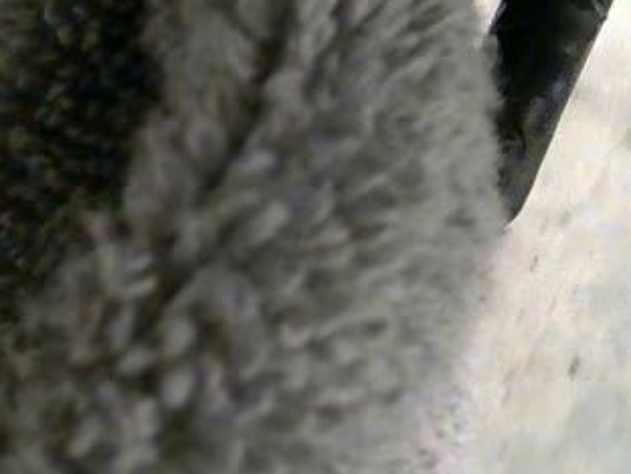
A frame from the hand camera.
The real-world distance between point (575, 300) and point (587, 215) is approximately 59 millimeters.
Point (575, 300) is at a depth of 524 millimeters.
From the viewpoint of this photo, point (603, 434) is 500 millimeters away.
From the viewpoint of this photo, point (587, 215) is 542 millimeters away.
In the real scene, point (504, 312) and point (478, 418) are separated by 68 millimeters, point to point.
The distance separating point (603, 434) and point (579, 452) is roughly 19 millimeters.
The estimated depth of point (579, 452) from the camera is 496 millimeters.
